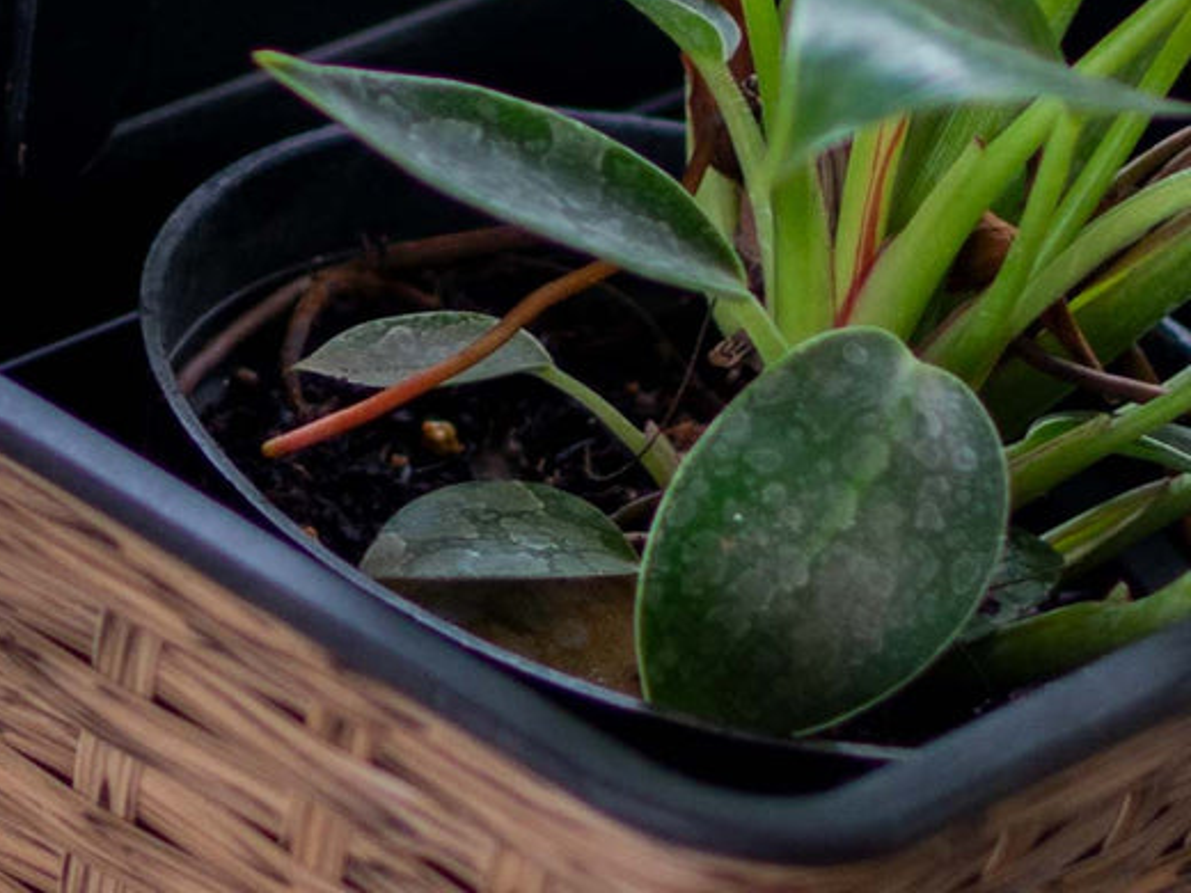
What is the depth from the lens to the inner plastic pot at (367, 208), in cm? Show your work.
Edge pixels: (270, 145), (764, 768)
Physical size across the line of sight ≈ 15.3 cm
Size in pixels = √((764 - 270)² + (768 - 145)²) = 795 px
Focal length ≈ 9180 px
Depth = focal length · physical size / size in pixels = 9180 · 15.3 / 795 = 176.7 cm
